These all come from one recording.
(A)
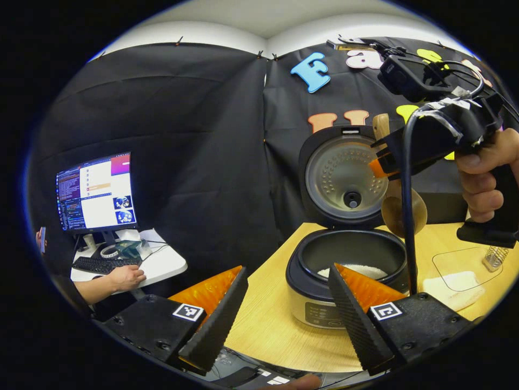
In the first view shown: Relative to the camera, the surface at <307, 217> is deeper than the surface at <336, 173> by 0.568 metres.
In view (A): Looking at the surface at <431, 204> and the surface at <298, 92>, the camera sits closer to the surface at <431, 204>.
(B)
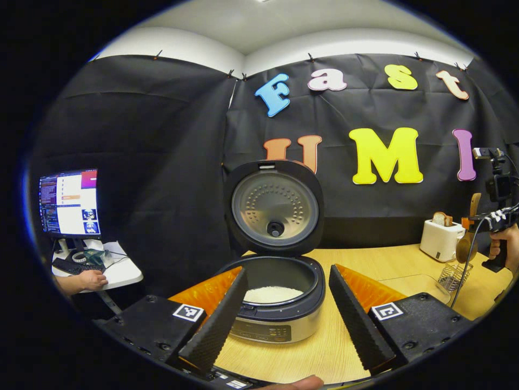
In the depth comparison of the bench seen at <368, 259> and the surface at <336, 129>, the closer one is the bench seen at <368, 259>.
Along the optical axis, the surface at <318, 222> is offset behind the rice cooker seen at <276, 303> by 0.137 metres.
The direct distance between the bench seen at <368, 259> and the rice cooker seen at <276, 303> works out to 0.525 metres.
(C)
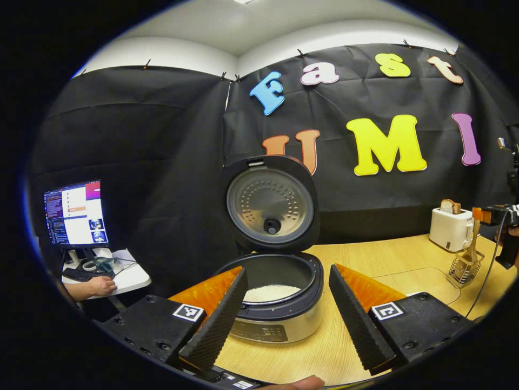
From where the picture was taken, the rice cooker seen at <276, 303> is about 0.198 metres away.
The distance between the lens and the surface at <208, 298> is 0.089 metres.
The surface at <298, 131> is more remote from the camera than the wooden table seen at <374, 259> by 0.336 metres.
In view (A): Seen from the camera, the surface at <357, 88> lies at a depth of 0.603 metres.
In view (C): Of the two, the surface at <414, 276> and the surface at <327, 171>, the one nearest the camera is the surface at <414, 276>.
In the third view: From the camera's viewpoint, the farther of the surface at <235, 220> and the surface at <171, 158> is the surface at <171, 158>.
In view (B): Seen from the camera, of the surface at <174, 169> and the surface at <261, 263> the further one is the surface at <174, 169>.
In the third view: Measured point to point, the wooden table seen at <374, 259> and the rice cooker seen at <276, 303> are 0.464 metres apart.
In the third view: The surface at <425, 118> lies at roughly 0.393 metres from the camera.
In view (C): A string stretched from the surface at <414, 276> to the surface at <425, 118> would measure 0.720 metres.
